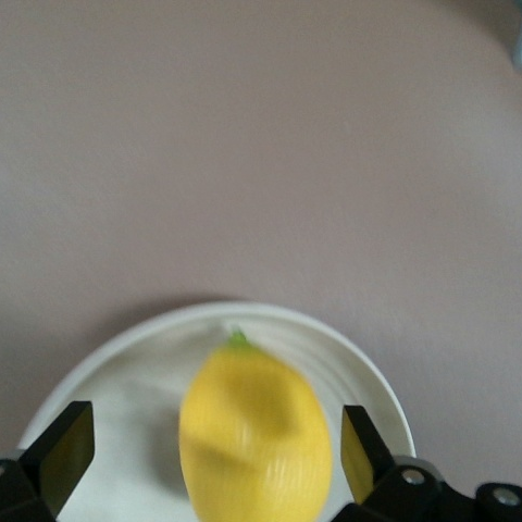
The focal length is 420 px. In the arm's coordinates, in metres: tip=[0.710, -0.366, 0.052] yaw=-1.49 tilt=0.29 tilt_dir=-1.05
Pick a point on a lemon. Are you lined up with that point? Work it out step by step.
Lemon: pixel (255, 440)
Where the gripper would land: (218, 425)
Error right in the image ≈ 0.013 m
Error up in the image ≈ -0.004 m
Image right, in the arm's axes = (cos(yaw), sin(yaw)) = (cos(-1.49), sin(-1.49)) = (0.081, -0.997)
Image up, in the arm's axes = (-sin(yaw), cos(yaw)) = (0.997, 0.081)
Move = error right * image right + error up * image up = 0.013 * (0.081, -0.997) + (-0.004) * (0.997, 0.081) = (-0.003, -0.013) m
Target = tip + move = (0.710, -0.366) + (-0.003, -0.013) = (0.707, -0.379) m
Length of the move = sqrt((-0.003)^2 + (-0.013)^2) = 0.013 m
Lined up (within 0.02 m)? 0.013 < 0.02, so yes
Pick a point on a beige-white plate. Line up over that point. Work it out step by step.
Beige-white plate: pixel (136, 377)
Where the gripper would land: (218, 425)
Error right in the image ≈ -0.030 m
Error up in the image ≈ 0.011 m
Image right, in the arm's axes = (cos(yaw), sin(yaw)) = (cos(-1.49), sin(-1.49)) = (0.081, -0.997)
Image up, in the arm's axes = (-sin(yaw), cos(yaw)) = (0.997, 0.081)
Move = error right * image right + error up * image up = -0.030 * (0.081, -0.997) + 0.011 * (0.997, 0.081) = (0.009, 0.031) m
Target = tip + move = (0.710, -0.366) + (0.009, 0.031) = (0.719, -0.335) m
Length of the move = sqrt(0.009^2 + 0.031^2) = 0.032 m
Already lined up (within 0.02 m)? 0.032 >= 0.02, so no
